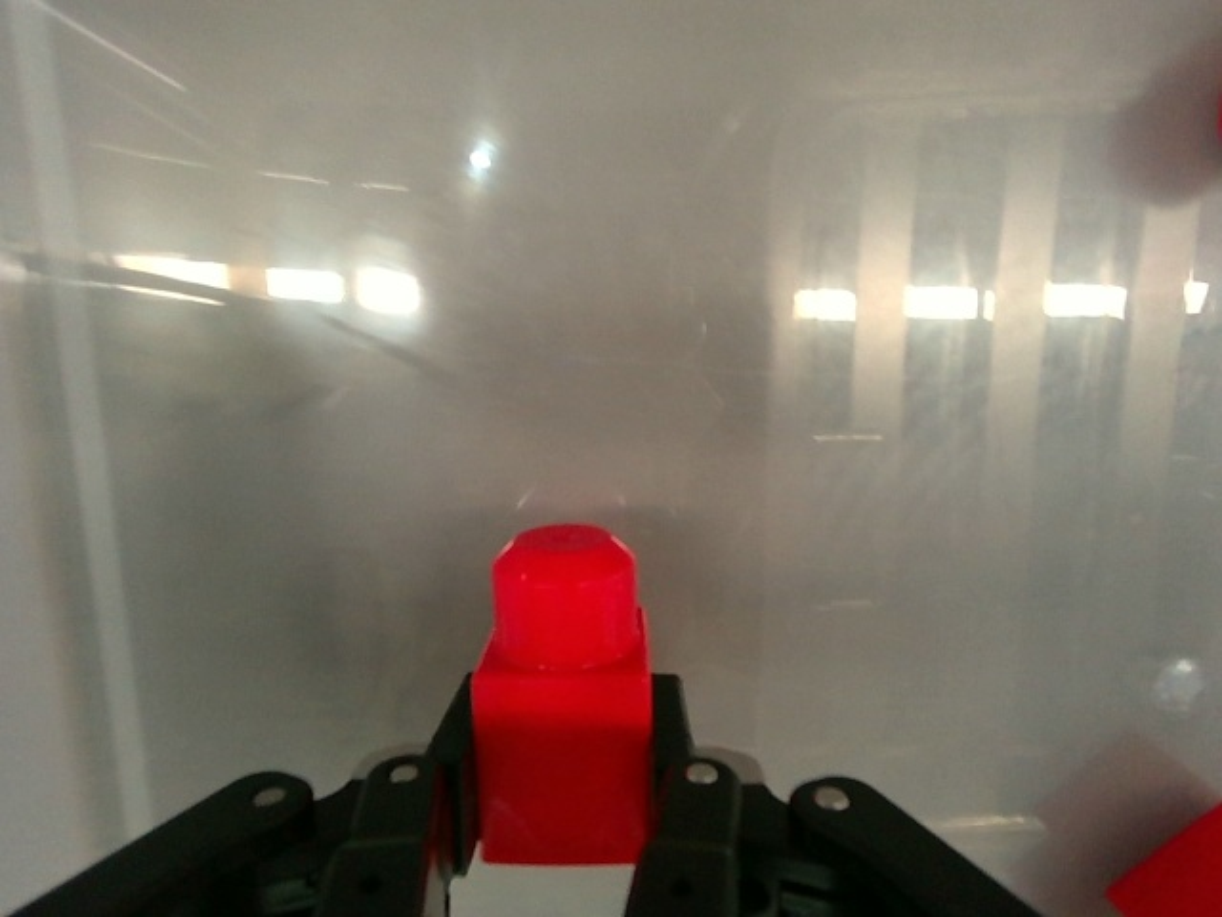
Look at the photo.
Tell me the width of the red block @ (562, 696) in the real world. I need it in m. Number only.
0.030
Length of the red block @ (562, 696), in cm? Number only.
6.0
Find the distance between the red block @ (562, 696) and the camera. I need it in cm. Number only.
12.7
